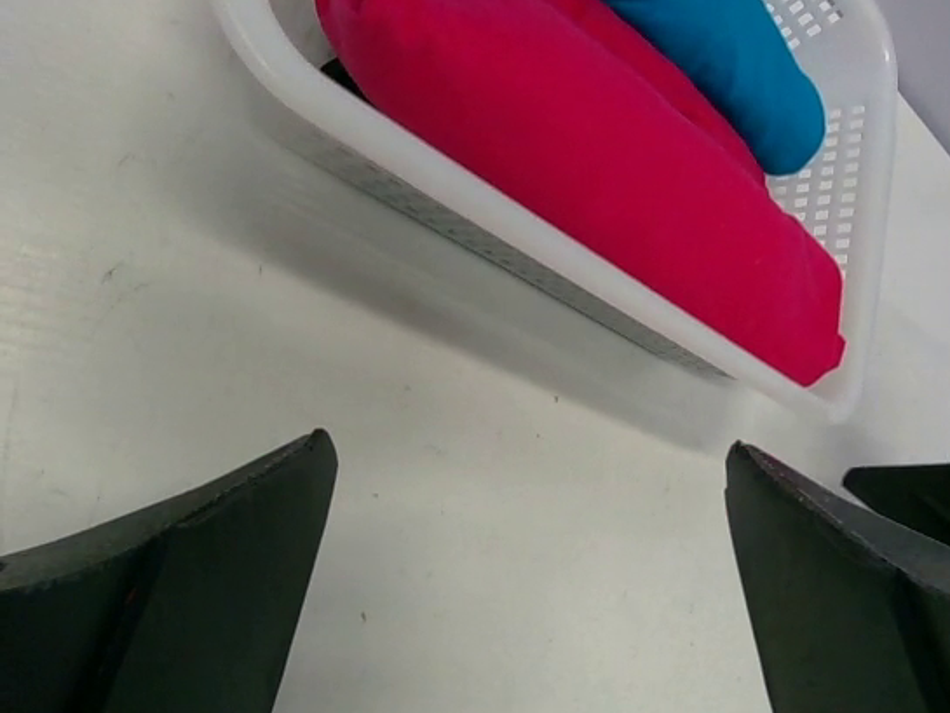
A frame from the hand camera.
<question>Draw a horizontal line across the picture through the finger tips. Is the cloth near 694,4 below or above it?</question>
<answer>above</answer>
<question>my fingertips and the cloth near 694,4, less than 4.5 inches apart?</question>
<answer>no</answer>
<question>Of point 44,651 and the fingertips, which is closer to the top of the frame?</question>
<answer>the fingertips</answer>
